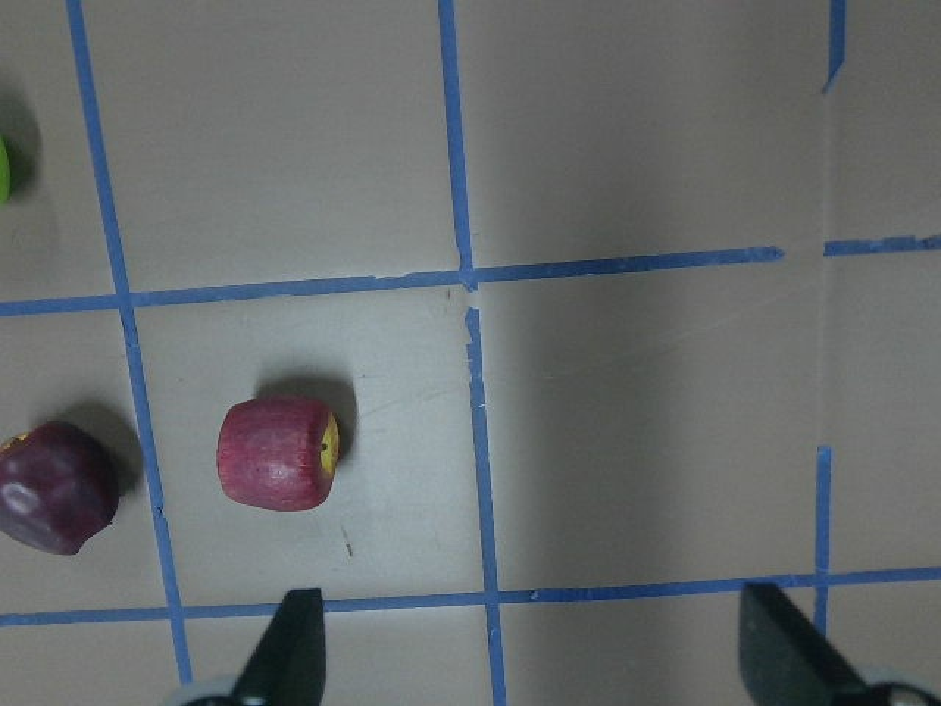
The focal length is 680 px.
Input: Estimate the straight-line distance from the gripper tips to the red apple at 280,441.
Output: 29.7 cm.
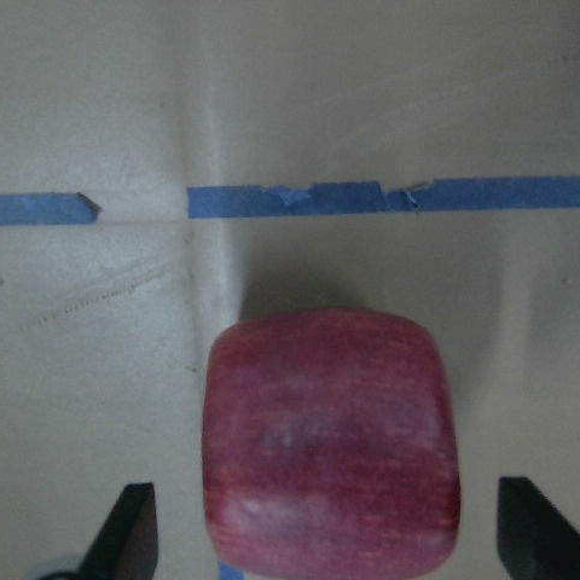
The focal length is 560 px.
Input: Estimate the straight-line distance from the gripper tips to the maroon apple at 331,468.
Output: 3.4 cm.
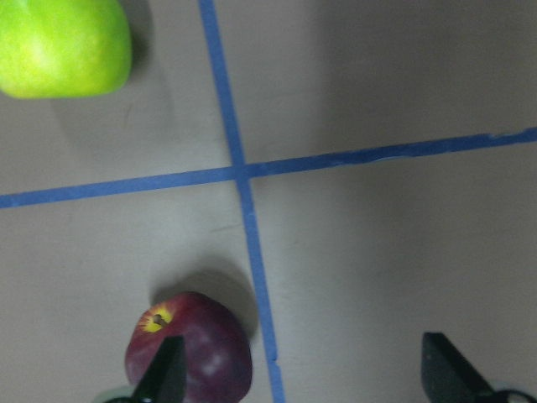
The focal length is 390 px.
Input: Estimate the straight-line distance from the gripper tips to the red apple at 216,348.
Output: 11.4 cm.
